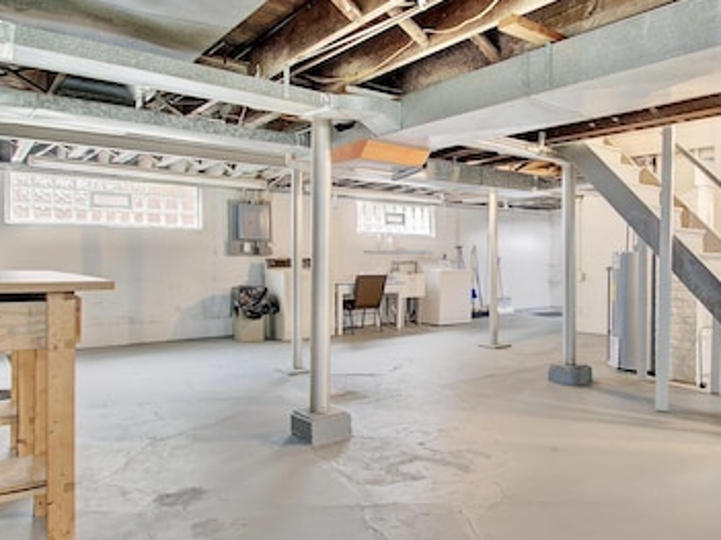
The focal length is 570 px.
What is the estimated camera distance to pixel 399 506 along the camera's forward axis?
2.57 m

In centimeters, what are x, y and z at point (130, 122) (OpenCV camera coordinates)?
(-136, -92, 390)

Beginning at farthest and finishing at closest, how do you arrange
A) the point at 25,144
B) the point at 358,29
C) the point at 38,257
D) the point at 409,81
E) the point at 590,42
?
the point at 38,257 > the point at 25,144 > the point at 409,81 > the point at 358,29 > the point at 590,42

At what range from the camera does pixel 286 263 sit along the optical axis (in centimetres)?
838

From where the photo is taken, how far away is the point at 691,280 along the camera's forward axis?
12.2ft

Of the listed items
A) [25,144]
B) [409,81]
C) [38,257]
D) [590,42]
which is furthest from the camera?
[38,257]

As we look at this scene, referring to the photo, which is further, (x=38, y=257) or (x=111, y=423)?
(x=38, y=257)

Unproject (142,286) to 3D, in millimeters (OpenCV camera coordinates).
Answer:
(-2668, 209, 8083)

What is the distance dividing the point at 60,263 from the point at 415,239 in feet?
17.4

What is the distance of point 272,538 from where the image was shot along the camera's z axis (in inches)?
93.3

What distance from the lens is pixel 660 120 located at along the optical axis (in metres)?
3.71

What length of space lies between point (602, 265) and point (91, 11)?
714 cm

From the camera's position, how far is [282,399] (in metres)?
4.66

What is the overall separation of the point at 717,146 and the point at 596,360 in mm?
2628

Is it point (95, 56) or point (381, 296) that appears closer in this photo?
point (95, 56)

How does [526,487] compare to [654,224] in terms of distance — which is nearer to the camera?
[526,487]

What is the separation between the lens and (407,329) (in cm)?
868

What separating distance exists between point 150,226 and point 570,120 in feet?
21.1

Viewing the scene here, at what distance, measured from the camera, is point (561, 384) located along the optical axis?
476 centimetres

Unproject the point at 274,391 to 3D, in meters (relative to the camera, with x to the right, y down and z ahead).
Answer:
(-0.65, 1.00, 4.96)

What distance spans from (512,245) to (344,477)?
9.02 m

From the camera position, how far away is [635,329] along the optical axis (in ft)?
17.0

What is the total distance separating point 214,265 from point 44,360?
5.98 meters
